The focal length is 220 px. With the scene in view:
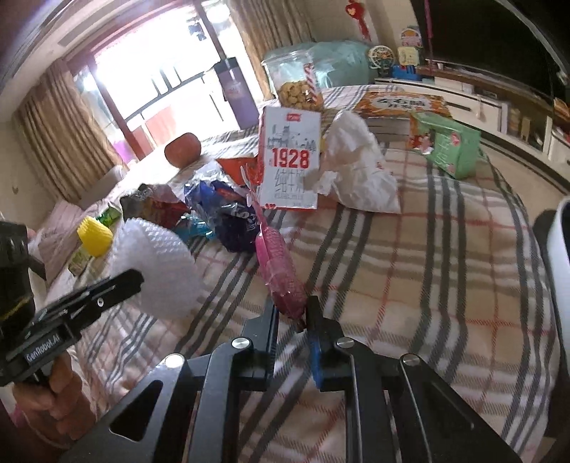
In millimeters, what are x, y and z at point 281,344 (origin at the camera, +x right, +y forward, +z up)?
(-5, 123, -60)

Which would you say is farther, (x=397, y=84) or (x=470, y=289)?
(x=397, y=84)

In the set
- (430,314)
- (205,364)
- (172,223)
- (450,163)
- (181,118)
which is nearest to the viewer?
(205,364)

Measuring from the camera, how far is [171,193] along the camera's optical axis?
0.22 m

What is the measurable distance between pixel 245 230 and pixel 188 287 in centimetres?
6.4

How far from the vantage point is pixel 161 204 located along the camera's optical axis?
0.680 ft

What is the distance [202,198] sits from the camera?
180 mm

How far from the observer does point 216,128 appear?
63.8cm

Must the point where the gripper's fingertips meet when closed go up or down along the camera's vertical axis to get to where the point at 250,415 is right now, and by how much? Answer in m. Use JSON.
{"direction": "down", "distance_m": 0.064}

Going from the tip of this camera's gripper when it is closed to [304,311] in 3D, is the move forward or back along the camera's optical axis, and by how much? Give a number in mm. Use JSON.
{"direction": "back", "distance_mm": 27}

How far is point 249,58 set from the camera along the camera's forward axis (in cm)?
173.0

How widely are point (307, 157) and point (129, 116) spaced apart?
3.92m

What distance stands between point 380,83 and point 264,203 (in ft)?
6.70

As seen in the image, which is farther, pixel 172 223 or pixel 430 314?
pixel 172 223

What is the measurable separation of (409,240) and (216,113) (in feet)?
13.12

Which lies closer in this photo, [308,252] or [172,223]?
[308,252]

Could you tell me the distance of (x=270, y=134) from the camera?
15.6cm

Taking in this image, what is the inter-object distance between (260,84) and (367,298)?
8.670 feet

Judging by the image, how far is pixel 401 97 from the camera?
28.9cm

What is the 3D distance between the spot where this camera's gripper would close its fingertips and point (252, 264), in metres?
0.06

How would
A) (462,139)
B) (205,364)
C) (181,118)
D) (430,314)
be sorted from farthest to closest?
(181,118) → (462,139) → (430,314) → (205,364)

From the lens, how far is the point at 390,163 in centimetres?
19.9

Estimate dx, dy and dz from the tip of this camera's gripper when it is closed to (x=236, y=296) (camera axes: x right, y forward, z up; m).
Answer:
(-0.042, 0.035, -0.004)

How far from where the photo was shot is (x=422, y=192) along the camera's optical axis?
156mm

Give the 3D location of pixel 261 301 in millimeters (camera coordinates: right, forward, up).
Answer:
(-20, 154, -41)

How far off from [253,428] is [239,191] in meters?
0.17

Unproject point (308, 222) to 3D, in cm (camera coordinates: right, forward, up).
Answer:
(1.6, 18.7, 1.9)
